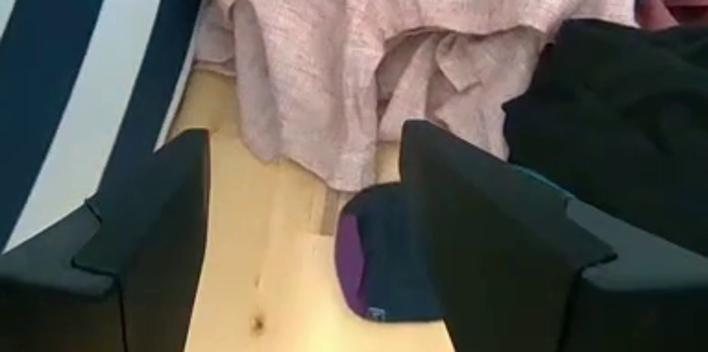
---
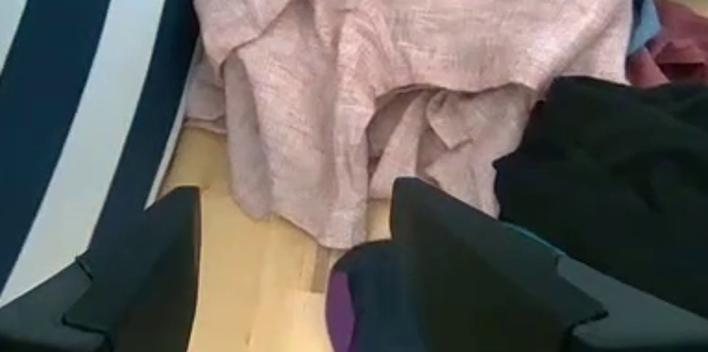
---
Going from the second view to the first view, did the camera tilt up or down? down
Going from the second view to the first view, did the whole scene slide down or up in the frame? up
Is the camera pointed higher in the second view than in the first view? yes
